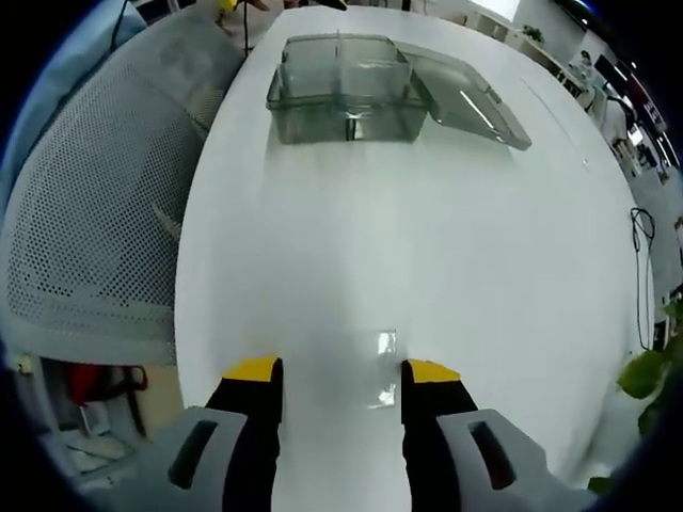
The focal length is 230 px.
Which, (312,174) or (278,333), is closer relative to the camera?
(278,333)

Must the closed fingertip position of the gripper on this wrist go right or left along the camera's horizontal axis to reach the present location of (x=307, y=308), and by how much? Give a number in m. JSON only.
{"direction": "left", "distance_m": 0.024}

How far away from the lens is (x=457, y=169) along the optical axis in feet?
0.516

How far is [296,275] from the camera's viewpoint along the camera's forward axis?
0.435ft

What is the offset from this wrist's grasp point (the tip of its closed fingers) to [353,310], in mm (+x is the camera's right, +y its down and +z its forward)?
(2, -33, 2)

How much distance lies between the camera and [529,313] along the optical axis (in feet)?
0.413

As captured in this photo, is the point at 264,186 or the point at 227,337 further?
the point at 264,186

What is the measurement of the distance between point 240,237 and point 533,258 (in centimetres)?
22.6

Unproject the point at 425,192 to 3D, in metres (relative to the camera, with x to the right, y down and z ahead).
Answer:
(0.059, -0.049, 0.150)

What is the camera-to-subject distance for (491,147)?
0.168 meters

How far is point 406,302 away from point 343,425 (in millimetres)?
85

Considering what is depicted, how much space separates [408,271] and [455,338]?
0.053 metres

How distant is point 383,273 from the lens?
0.438 feet

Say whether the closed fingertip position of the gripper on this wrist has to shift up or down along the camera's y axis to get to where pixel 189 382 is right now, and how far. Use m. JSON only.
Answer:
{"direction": "down", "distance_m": 0.021}

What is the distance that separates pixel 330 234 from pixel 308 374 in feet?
0.283

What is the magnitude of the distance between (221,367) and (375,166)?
17.3 centimetres

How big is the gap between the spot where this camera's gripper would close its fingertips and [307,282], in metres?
0.055

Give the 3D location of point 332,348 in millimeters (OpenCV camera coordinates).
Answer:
(-6, 50, 121)

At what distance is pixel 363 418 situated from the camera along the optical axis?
0.110 m

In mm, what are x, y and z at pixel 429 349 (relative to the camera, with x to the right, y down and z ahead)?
(52, 53, 121)

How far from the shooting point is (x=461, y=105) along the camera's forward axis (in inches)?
5.95

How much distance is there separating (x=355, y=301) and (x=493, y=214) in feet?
0.419

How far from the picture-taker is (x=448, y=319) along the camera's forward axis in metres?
0.126

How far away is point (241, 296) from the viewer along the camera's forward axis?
0.128 meters

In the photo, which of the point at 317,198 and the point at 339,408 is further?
the point at 317,198
